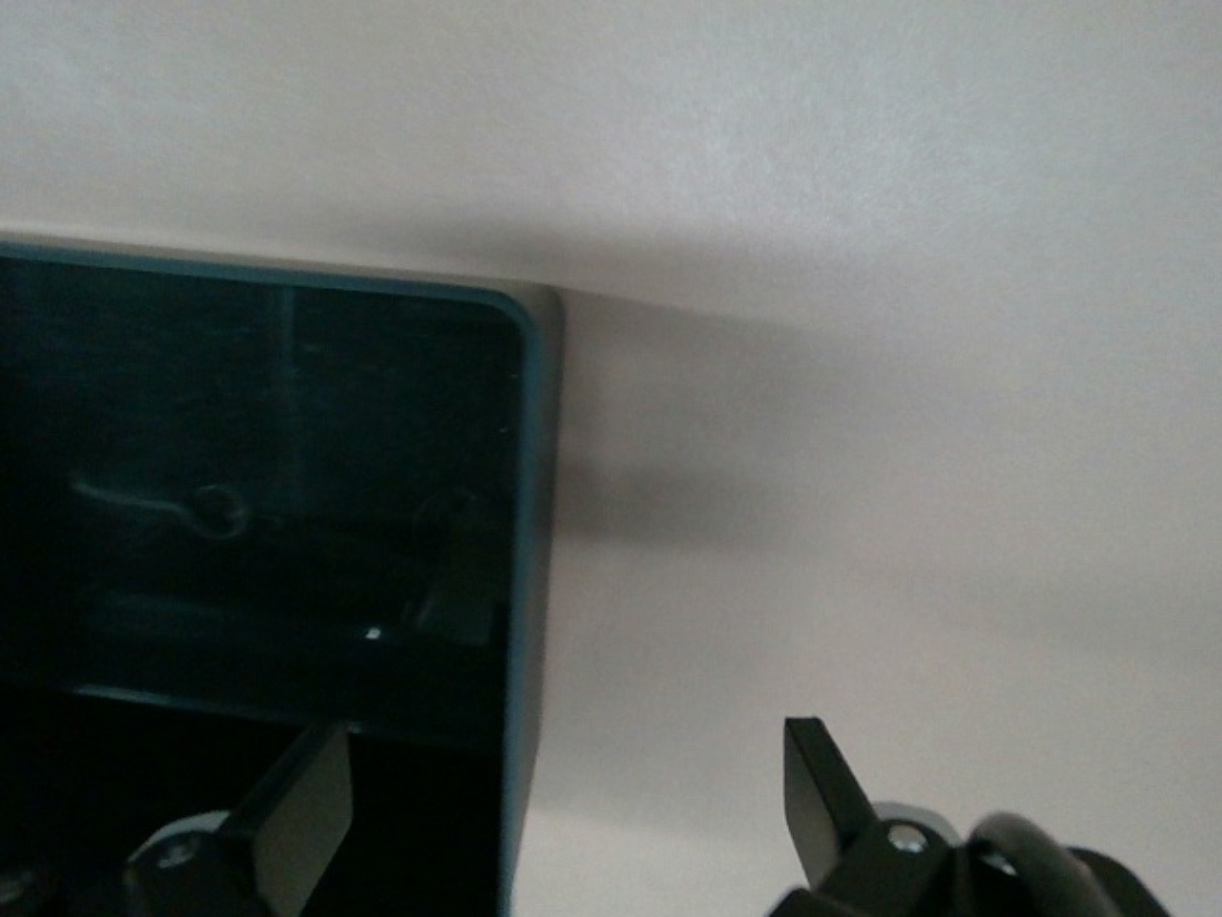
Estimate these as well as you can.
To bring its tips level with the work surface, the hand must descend sixteen centimetres.
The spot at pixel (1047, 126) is zero centimetres above the work surface.
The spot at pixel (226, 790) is four centimetres above the work surface.
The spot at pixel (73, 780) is five centimetres above the work surface.
